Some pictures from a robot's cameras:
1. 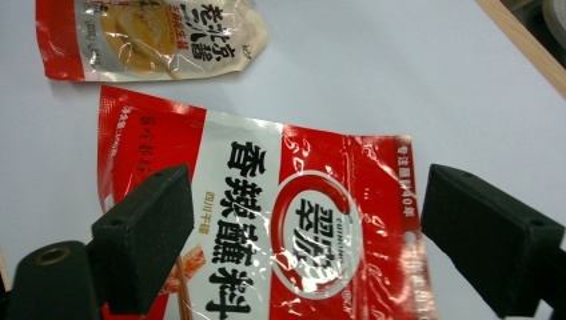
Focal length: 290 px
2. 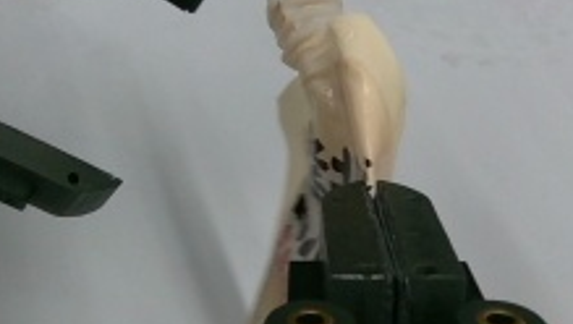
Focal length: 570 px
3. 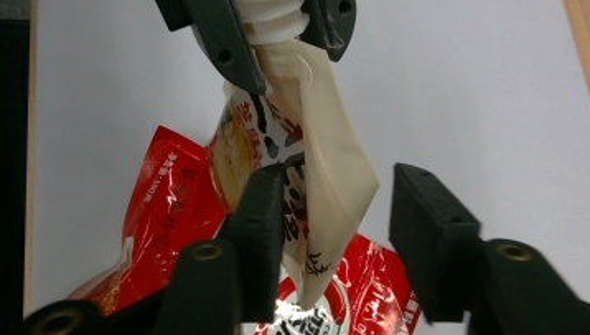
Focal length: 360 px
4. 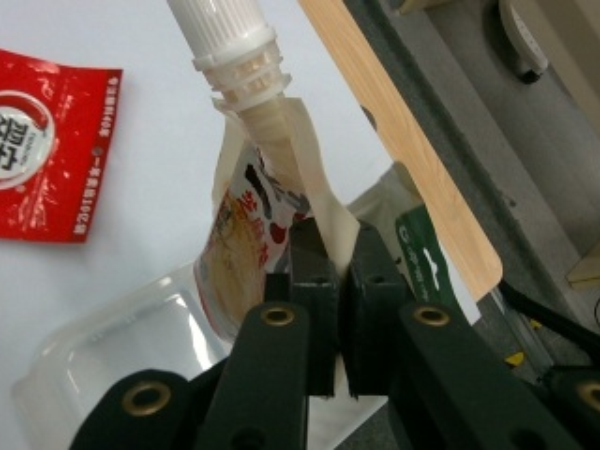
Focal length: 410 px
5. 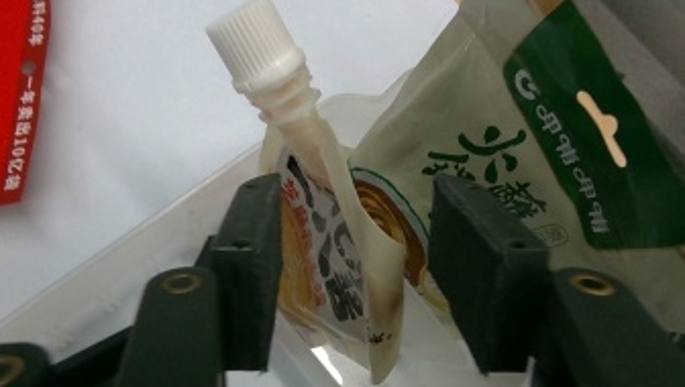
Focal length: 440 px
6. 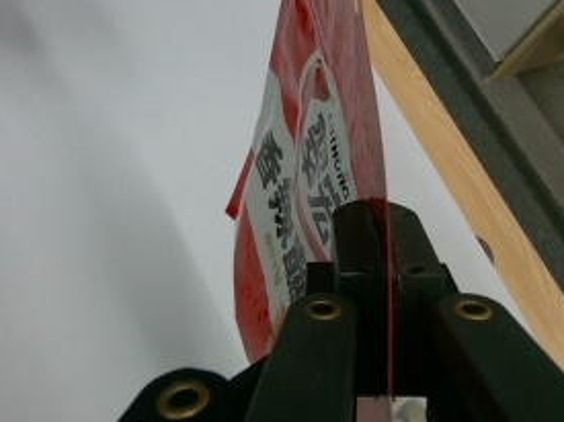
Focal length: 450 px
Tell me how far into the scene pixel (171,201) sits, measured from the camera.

It's 40.5 centimeters away.

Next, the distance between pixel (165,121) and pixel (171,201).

Close to 8.3 centimeters.

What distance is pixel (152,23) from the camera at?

That's 47.9 centimeters.

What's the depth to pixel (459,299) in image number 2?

Its depth is about 7.5 centimeters.

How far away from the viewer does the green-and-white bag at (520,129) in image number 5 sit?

16.4 centimeters or so.

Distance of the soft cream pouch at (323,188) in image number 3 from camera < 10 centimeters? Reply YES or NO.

YES

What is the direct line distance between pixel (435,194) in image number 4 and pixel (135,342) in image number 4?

Estimated: 36.6 centimeters.

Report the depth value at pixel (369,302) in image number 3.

Its depth is about 25.7 centimeters.

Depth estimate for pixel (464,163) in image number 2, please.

Maybe 29.9 centimeters.

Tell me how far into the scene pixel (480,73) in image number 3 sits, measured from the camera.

33.4 centimeters.

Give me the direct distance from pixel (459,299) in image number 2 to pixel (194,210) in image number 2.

That's roughly 20.9 centimeters.

